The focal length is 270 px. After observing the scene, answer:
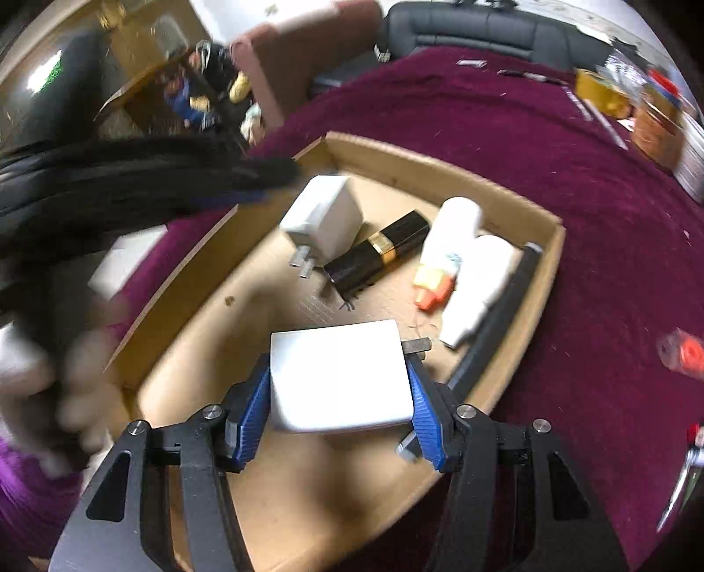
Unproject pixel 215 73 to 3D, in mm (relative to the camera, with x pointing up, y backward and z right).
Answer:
(1290, -1118, -733)

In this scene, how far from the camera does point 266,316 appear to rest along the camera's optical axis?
7.07 inches

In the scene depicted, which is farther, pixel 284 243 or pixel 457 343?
pixel 284 243

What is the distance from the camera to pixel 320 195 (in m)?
0.154

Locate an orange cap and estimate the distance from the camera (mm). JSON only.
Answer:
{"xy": [427, 298], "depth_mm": 141}

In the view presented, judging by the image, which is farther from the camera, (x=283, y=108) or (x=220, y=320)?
(x=283, y=108)

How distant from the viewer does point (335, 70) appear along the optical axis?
1.013 meters

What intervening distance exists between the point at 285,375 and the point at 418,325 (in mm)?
80

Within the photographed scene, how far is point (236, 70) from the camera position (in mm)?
1132

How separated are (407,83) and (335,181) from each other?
0.956 ft

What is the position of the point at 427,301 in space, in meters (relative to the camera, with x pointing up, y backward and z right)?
(-0.007, -0.141, 0.048)

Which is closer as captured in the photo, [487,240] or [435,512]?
[435,512]

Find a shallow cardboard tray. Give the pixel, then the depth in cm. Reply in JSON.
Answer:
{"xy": [445, 172], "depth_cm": 16.1}

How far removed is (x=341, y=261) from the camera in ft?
0.529

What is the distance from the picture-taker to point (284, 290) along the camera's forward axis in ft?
0.607

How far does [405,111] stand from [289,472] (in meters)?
0.357

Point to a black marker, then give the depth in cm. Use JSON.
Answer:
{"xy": [502, 308], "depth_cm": 12.4}

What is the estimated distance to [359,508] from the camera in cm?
10.7

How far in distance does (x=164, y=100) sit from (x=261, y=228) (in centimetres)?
75.1

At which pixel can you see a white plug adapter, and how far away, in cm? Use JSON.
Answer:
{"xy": [324, 220], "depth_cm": 15.0}

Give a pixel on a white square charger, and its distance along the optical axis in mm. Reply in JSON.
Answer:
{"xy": [339, 374], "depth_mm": 103}

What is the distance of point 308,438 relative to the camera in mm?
133
